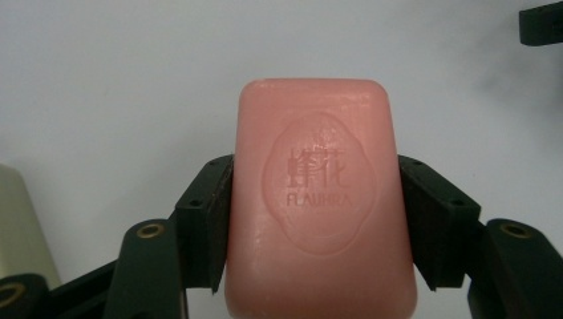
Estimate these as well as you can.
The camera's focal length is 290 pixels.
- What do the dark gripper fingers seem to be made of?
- They seem to be made of dark plastic.
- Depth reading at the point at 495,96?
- The camera is 20.9 cm from the point at 495,96.
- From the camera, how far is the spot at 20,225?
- 14.4 cm.
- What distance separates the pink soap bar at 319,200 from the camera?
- Looks like 7.2 cm.
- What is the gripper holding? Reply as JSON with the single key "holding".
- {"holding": "pink soap bar"}
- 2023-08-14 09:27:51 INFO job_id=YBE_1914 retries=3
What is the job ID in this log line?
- YBE_1914
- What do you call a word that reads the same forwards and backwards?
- It is called a palindrome.
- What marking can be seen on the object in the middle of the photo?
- It has a rounded outline with Chinese characters and Latin letters pressed into it.
